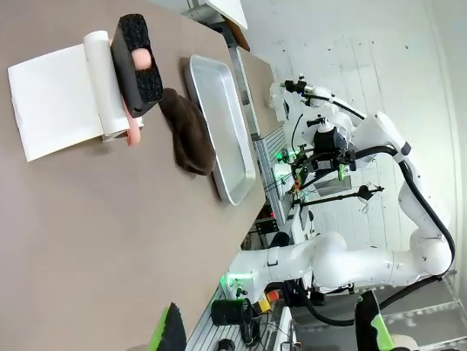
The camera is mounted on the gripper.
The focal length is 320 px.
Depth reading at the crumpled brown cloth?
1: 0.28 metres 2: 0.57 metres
2
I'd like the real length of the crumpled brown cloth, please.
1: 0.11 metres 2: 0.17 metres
2
